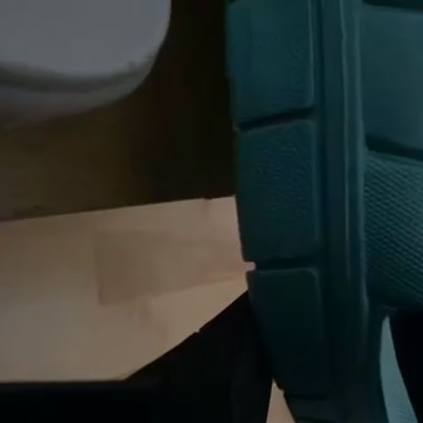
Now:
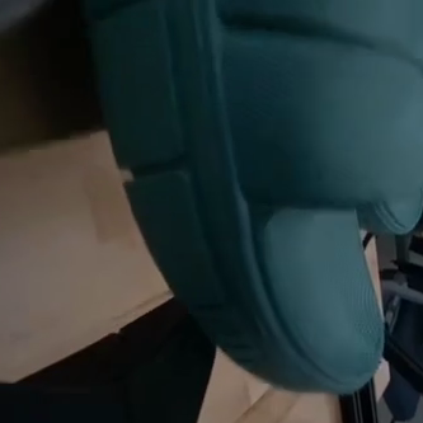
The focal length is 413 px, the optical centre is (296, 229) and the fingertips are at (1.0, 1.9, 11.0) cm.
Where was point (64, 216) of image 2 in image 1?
[71, 275]
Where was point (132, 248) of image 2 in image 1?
[131, 314]
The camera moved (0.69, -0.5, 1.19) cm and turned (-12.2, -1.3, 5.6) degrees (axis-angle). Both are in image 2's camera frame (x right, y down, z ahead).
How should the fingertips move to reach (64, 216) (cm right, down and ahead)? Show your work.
In image 1: (71, 275)
Lens distortion: small
Without the rotation = (71, 275) rotated by (12.2, 1.3, -5.6) degrees = (86, 208)
Parallax in x = 86 - 64 = 22 px
Pixels from centre = 86 - 296 = -210 px
Depth = (focal length * move right - pixels from centre * move ahead) / parallax = (413 * 0.69 - (-210) * 1.19) / 22 = (284.97 - (-249.9)) / 22 = 534.87 / 22 = 24.3 cm
Right of the camera ≈ -13.8 cm
Down from the camera ≈ -0.8 cm
From the fingertips = (right, down, depth) - fingertips = (-13.8, -0.8, 24.3) - (1.0, 1.9, 11.0) = (-14.8, -2.7, 13.3) cm
Is that point where the fingertips would close? no
